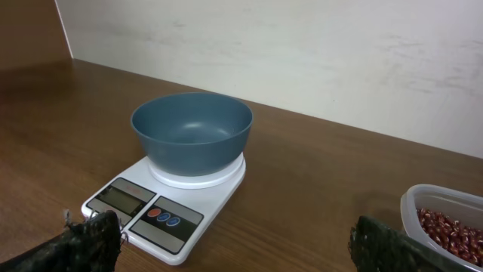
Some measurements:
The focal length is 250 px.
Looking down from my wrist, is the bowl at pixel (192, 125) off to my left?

yes

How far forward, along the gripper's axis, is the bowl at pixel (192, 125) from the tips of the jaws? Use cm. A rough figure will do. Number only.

32

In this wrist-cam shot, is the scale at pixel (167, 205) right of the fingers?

no

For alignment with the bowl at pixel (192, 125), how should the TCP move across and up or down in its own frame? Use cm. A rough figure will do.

8 left, 9 down

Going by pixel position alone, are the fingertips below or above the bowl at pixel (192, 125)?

below

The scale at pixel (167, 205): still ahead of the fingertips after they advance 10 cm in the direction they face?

yes

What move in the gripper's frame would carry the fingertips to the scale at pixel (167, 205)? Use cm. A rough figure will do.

9 left, 13 down, 17 forward

